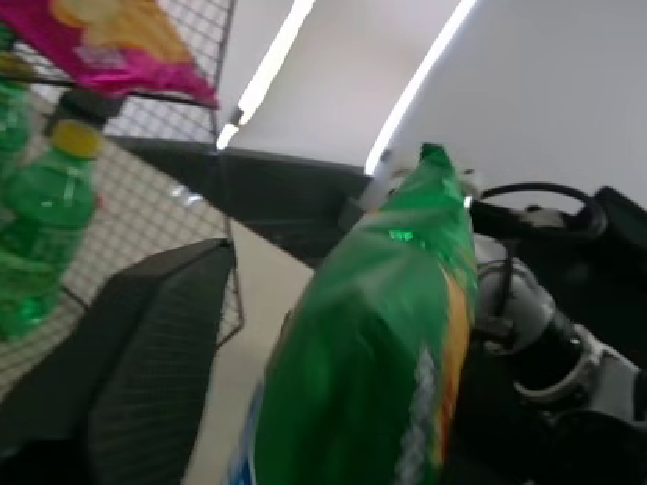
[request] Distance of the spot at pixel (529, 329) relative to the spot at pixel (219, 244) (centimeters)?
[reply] approx. 35.1 cm
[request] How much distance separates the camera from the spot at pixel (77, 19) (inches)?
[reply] approx. 13.4 in
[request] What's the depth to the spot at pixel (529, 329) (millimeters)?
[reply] approx. 412 mm
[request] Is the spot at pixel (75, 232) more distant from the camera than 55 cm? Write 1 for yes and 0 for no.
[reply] 0
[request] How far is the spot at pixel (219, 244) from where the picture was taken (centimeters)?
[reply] approx. 10.4 cm
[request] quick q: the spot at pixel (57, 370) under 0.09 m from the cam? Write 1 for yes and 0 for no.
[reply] 1
